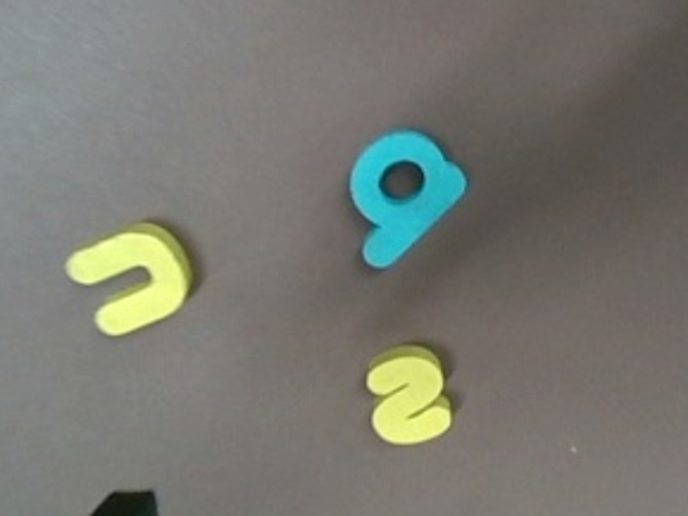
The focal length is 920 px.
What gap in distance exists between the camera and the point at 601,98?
0.22 m

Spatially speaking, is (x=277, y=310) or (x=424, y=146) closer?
(x=424, y=146)

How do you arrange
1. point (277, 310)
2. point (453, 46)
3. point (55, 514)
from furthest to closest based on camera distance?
point (55, 514)
point (277, 310)
point (453, 46)

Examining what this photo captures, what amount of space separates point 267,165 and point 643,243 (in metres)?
0.10

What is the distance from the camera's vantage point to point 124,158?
0.751 ft

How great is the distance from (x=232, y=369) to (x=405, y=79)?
0.09 m

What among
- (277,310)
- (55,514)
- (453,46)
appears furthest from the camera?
(55,514)

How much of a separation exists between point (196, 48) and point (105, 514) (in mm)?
112

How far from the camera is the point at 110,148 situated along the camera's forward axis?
0.23 m

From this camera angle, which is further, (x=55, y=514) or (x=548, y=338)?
(x=55, y=514)

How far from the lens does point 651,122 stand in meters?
0.22

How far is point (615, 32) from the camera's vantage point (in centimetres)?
21.3

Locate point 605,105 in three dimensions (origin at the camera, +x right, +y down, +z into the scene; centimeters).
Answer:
(6.5, -3.8, 22.0)

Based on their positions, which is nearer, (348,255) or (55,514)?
(348,255)

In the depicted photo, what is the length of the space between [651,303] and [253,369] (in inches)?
4.12

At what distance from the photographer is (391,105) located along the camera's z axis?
0.22m

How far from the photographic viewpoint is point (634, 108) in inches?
8.64

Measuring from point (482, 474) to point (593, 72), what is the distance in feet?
0.37

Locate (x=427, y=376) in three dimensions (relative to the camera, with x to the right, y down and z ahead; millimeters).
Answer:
(22, 30, 238)

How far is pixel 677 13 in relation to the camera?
211 mm

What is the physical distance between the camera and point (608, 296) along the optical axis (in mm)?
236

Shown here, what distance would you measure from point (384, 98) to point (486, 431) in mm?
94

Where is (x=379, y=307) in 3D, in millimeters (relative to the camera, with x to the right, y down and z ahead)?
(10, 13, 239)
